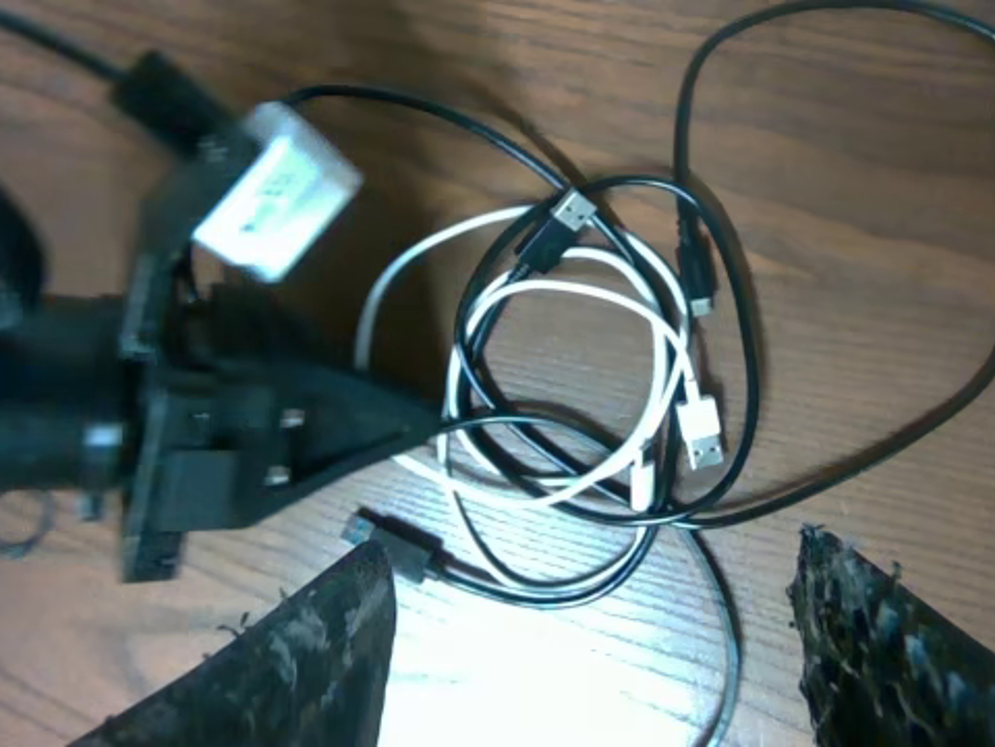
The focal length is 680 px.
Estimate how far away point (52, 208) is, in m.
0.303
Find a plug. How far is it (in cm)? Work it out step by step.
Location: (699, 416)
Edge pixels: (694, 399), (707, 465)
Size in the image = sqrt((707 - 694)^2 + (465 - 399)^2) = 67 px
Actual size: about 2.5 cm
Depth = focal length * actual size / size in the image = 680 * 2.5 / 67 = 25.4 cm
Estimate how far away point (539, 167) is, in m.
0.260
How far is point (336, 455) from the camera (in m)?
0.234
